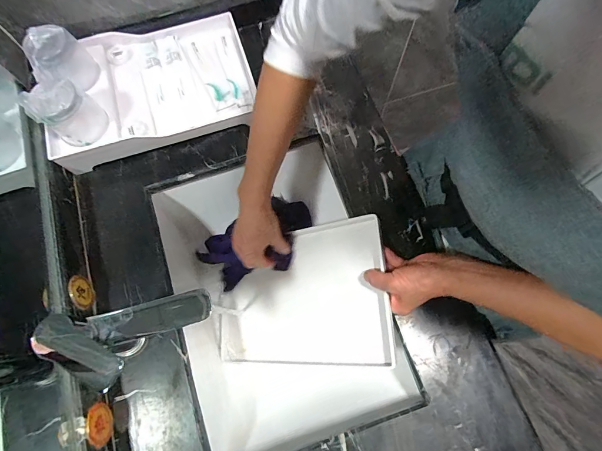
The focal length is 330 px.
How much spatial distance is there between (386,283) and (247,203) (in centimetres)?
21.7

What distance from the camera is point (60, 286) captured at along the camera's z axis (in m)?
0.45

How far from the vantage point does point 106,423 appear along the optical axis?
41.9 cm

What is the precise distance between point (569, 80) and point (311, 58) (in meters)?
0.24

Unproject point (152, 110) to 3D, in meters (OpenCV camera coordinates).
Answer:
(-0.245, -0.191, 0.546)

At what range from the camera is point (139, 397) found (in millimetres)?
450

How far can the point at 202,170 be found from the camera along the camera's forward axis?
55.0 centimetres

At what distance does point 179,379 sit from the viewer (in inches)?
17.95

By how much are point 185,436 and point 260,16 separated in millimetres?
695

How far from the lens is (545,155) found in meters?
0.22

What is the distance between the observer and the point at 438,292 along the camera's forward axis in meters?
0.41

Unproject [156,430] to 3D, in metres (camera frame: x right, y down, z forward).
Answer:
(-0.191, 0.270, 0.435)

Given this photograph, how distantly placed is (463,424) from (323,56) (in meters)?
0.49

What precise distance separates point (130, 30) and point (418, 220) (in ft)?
1.90

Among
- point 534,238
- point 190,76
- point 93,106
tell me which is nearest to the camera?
point 534,238

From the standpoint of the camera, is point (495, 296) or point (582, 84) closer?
point (582, 84)

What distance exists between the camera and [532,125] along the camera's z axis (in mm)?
215

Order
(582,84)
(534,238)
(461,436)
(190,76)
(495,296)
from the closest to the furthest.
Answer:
(582,84) < (534,238) < (495,296) < (461,436) < (190,76)

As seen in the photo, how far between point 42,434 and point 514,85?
0.65m

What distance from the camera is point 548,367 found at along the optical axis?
571mm

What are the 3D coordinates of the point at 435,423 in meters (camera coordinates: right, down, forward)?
(0.178, 0.261, 0.436)

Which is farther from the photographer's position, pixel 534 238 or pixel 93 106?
pixel 93 106

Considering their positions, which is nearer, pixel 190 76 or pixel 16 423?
pixel 16 423
